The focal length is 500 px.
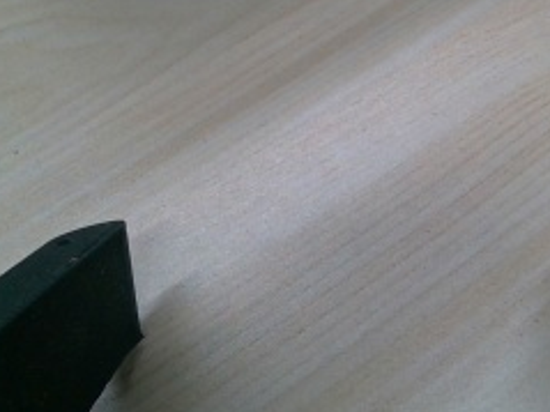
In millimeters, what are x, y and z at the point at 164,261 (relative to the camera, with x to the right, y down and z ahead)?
(-33, 17, 154)

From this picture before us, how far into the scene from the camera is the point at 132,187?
169 mm

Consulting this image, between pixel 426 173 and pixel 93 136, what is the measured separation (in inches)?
4.52

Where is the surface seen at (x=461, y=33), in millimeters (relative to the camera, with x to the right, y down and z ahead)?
(75, -70, 196)

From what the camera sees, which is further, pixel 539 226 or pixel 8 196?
pixel 8 196

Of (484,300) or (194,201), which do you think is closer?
(484,300)

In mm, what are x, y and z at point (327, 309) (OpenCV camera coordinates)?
(15, 29, 141)

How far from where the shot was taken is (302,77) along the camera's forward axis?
0.186m

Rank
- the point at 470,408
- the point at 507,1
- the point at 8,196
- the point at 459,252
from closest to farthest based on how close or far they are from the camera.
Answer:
the point at 470,408, the point at 459,252, the point at 8,196, the point at 507,1

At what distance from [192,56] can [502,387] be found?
156mm

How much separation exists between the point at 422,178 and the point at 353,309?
0.164ft

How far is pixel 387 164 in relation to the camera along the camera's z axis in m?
0.163

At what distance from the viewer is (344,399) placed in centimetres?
12.9

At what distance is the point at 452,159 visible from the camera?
0.162 m

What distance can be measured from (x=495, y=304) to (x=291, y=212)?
0.067 meters

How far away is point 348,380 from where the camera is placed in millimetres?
131

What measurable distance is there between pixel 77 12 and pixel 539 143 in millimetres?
187

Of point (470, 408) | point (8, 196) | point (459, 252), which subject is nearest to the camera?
point (470, 408)

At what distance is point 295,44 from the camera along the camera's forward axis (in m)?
0.195

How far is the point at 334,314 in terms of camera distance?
0.140 meters

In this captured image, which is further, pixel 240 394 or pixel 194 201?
pixel 194 201

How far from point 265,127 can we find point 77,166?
0.064 m

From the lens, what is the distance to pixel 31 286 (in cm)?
7.9
